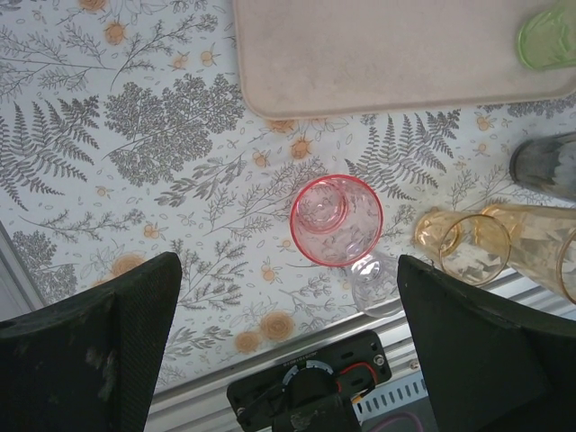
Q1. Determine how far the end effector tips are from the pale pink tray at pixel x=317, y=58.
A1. The gap is 29.0 centimetres.

